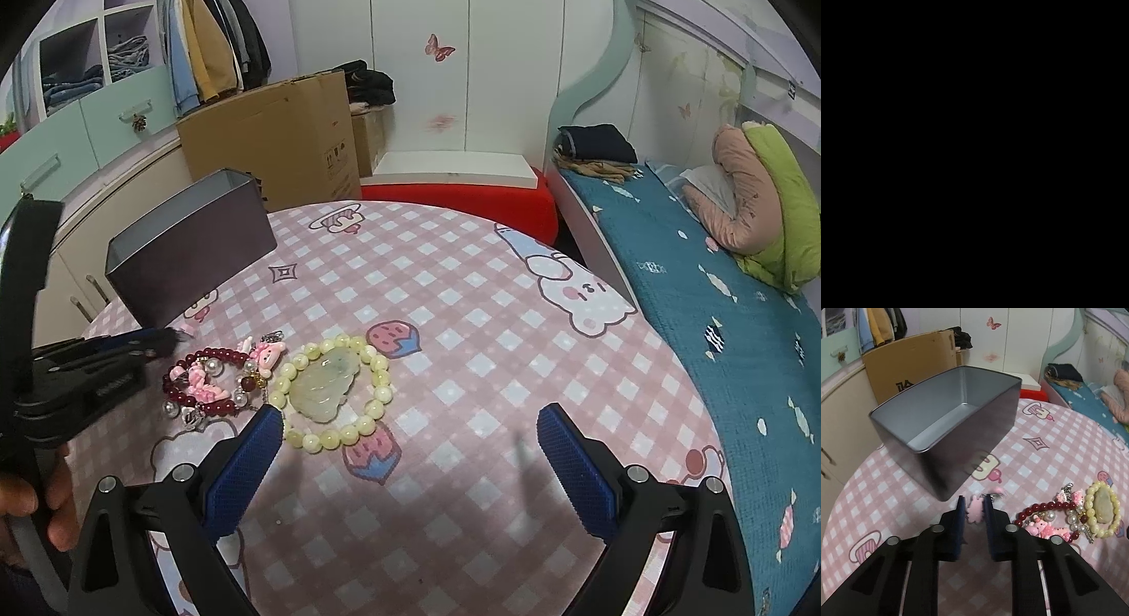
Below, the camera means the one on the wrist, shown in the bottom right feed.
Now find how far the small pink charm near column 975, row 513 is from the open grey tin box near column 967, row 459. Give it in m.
~0.046 m

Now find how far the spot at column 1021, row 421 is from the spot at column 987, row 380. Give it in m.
~0.075 m

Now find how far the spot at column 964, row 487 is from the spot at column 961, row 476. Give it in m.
~0.014 m

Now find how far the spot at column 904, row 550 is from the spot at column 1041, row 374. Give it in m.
~1.576 m

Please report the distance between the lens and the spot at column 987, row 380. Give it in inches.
~6.7 in

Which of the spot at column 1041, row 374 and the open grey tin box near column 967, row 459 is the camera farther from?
the spot at column 1041, row 374

